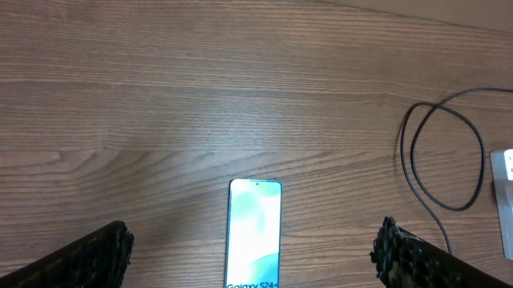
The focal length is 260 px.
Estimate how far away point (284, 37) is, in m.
0.416
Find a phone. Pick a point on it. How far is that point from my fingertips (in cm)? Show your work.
Where the fingertips would meet: pixel (254, 236), depth ≈ 9.5 cm
Phone: pixel (255, 194), depth ≈ 36.6 cm
Forward = object depth − fingertip depth = 36.6 − 9.5 = 27.1 cm
Right of the fingertips ≈ -0.2 cm
Down from the fingertips ≈ 3.7 cm
Distance = √(forward² + right² + down²) = √(27.1² + (-0.2)² + 3.7²) = 27.4 cm
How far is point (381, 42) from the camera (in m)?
0.467
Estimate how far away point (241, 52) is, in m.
0.394
